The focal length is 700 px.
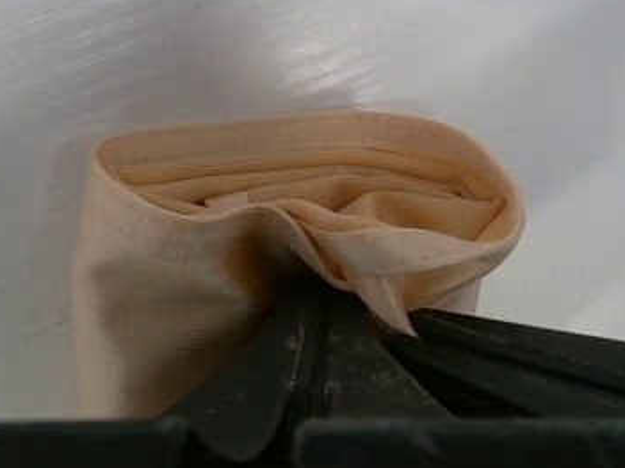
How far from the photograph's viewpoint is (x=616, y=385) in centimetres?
9.5

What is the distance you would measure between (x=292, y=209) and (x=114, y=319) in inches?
1.50

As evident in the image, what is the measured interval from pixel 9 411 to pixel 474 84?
0.12 metres

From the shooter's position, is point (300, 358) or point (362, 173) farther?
point (362, 173)

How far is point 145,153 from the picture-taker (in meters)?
0.13

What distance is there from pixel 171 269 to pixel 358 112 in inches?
1.93

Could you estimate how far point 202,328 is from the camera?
0.13m

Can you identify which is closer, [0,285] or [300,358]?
[300,358]

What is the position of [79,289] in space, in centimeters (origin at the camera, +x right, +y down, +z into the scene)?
(-4.2, 1.0, 12.9)

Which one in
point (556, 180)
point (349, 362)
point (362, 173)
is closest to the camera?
point (349, 362)

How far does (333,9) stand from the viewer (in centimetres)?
13.7

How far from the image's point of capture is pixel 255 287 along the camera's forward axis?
131mm

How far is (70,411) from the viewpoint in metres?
0.14

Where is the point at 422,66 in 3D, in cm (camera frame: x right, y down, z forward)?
(2.5, -3.7, 15.2)

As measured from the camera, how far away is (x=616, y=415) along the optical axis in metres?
0.09

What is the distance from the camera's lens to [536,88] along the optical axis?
17.2 cm

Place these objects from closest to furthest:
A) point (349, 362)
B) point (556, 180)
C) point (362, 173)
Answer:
1. point (349, 362)
2. point (362, 173)
3. point (556, 180)

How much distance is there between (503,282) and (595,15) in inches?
2.94

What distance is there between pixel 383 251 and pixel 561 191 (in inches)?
3.59

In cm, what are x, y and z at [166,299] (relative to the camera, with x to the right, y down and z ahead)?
(-2.6, 1.2, 12.8)

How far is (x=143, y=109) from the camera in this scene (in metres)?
0.12

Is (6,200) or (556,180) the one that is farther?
(556,180)
